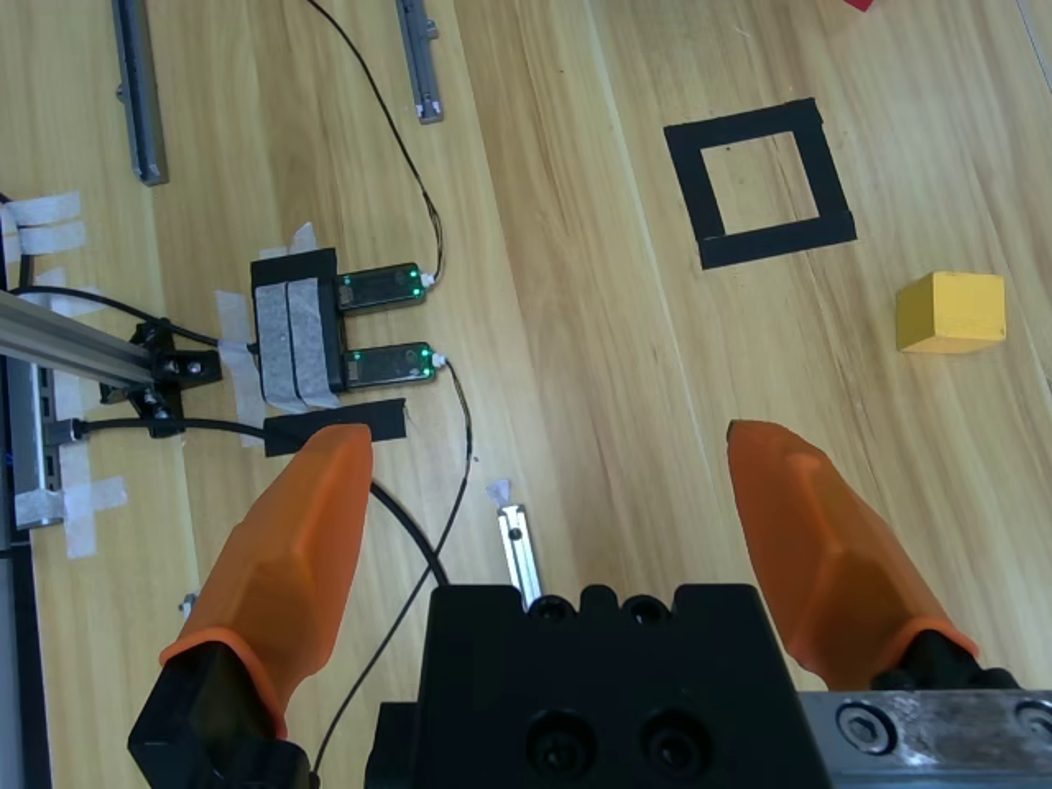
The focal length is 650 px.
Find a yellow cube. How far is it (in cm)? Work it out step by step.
Pixel: (947, 313)
Edges: (950, 273), (950, 352)
Apparent span = 352 − 273 = 79 px
True span ≈ 4.7 cm
Distance from the camera = focal length × true span ÷ apparent span = 650 × 4.7 ÷ 79 = 38.7 cm
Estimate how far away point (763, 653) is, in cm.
7.4
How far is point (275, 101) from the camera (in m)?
0.43
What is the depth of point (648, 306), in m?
0.41
